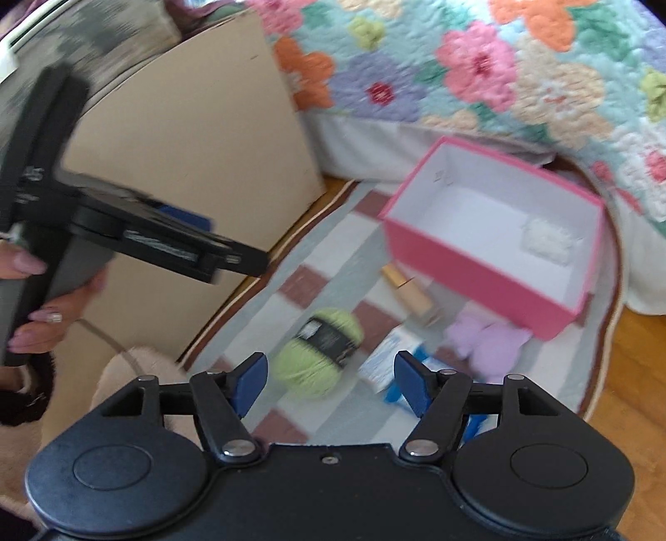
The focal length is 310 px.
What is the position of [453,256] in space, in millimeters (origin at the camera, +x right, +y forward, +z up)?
(149, 358, 39)

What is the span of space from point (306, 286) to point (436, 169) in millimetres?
293

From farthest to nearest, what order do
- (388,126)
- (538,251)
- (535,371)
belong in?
(388,126) → (538,251) → (535,371)

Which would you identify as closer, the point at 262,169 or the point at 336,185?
the point at 262,169

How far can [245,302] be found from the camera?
1.688 ft

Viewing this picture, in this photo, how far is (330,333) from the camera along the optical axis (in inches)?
14.58

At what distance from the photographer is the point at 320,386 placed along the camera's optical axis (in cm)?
35.3

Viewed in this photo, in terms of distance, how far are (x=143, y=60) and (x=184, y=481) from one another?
424 millimetres

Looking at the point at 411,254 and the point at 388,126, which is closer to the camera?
the point at 411,254

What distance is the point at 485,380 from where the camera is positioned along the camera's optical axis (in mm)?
340

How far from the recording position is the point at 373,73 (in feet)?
1.367

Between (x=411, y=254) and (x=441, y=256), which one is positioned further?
(x=411, y=254)

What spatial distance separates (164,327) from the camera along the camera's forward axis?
43.8 centimetres

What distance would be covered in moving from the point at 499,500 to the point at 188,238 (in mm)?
154

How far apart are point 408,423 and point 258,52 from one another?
0.545m

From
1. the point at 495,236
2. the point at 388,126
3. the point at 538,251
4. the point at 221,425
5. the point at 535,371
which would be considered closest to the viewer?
the point at 221,425

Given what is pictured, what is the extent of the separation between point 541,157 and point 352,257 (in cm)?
37.4

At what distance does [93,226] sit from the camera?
0.105m

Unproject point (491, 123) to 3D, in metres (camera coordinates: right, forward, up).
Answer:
(0.261, 0.403, 0.268)

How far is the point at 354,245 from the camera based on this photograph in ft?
1.700

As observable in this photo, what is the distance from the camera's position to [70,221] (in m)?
0.100

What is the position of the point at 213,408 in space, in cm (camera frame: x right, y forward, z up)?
(-3.0, 7.1, -3.0)

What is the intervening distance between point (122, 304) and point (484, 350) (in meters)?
0.483
